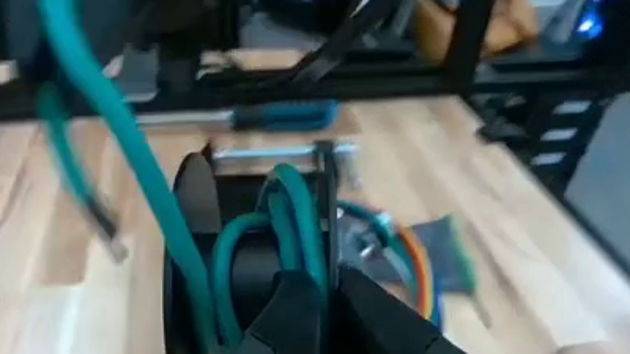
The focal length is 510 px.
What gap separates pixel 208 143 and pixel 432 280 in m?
0.271

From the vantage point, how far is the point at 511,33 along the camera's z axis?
1474mm

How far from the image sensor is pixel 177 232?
0.108 metres

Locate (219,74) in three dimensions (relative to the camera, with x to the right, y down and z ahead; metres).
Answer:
(-0.125, -0.132, 0.658)

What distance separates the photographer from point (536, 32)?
154.9 centimetres

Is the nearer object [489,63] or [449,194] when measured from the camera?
[449,194]

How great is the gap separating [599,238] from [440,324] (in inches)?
8.16

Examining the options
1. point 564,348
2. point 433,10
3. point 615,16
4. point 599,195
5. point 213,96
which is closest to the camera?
point 564,348

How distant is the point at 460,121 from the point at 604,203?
4.689ft

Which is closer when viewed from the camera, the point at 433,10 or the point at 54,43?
the point at 54,43

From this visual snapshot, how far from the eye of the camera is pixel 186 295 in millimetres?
111

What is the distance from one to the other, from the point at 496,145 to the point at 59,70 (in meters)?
0.571

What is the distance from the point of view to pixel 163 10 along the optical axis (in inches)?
6.22

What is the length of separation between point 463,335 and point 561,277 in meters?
0.117

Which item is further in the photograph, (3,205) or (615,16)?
(615,16)

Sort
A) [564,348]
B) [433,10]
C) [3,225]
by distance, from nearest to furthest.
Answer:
[564,348]
[3,225]
[433,10]

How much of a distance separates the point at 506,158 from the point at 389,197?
0.162 m

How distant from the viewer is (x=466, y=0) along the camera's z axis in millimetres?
640

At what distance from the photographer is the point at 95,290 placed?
389 millimetres

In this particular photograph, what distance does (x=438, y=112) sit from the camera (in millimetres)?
670

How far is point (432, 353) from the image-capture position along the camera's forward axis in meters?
0.067

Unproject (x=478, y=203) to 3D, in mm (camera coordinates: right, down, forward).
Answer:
(159, 27, 518)

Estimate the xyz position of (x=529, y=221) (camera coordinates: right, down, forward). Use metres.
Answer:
(0.203, 0.043, 0.503)
